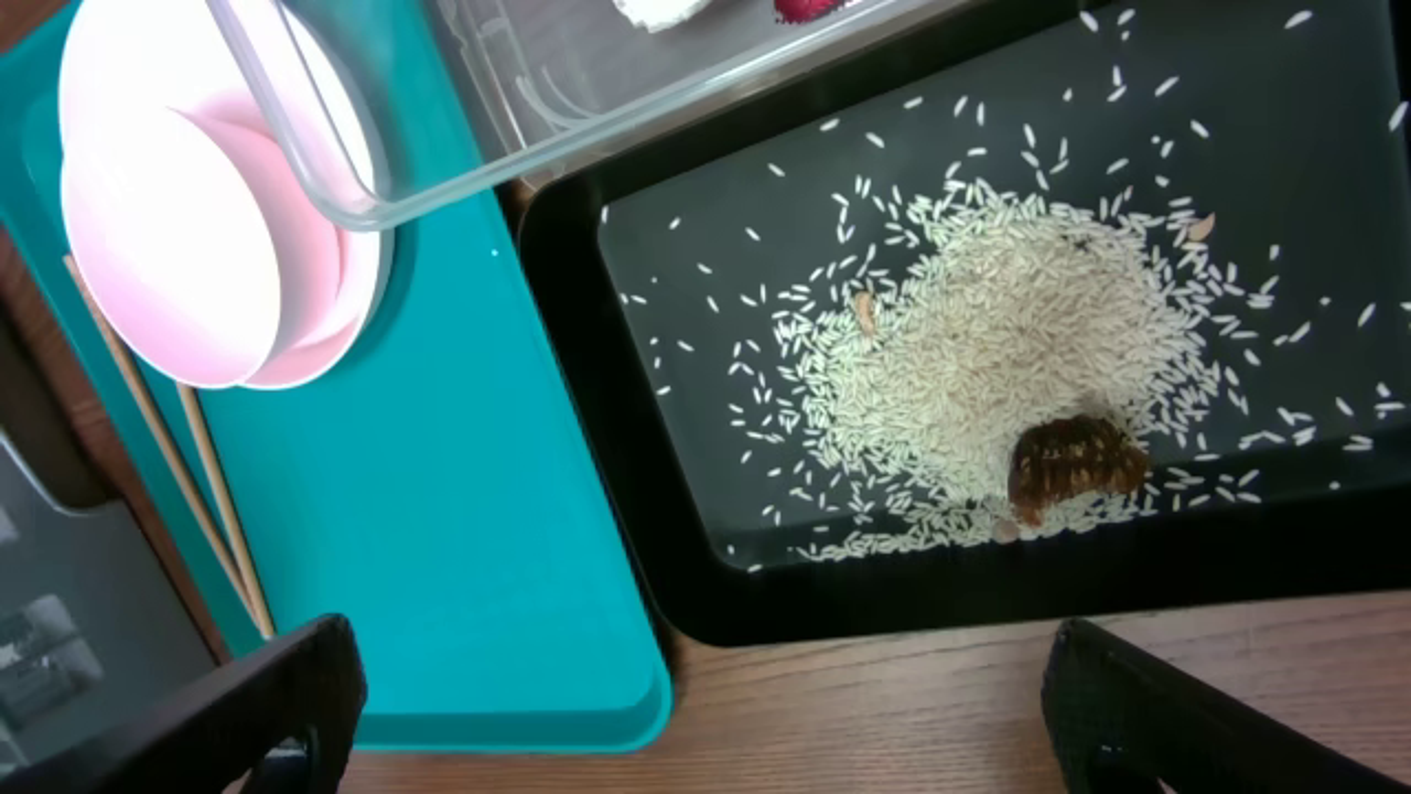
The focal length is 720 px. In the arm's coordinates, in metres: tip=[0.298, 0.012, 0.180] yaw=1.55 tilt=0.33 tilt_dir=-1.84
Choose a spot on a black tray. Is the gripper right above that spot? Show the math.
Black tray: pixel (1319, 541)
Where the gripper would land: (862, 327)
Gap right in the image ≈ 0.145 m
Gap up in the image ≈ -0.051 m
Image right, in the arm's axes = (cos(yaw), sin(yaw)) = (cos(1.55), sin(1.55)) = (0.021, 1.000)
Image up, in the arm's axes = (-sin(yaw), cos(yaw)) = (-1.000, 0.021)
Move = gap right × image right + gap up × image up = 0.145 × (0.021, 1.000) + (-0.051) × (-1.000, 0.021) = (0.054, 0.144) m
Target = tip + move = (0.298, 0.012) + (0.054, 0.144) = (0.352, 0.156) m
Length of the move = √(0.054² + 0.144²) = 0.154 m
Lined up (within 0.02 m)? 0.154 ≥ 0.02, so no
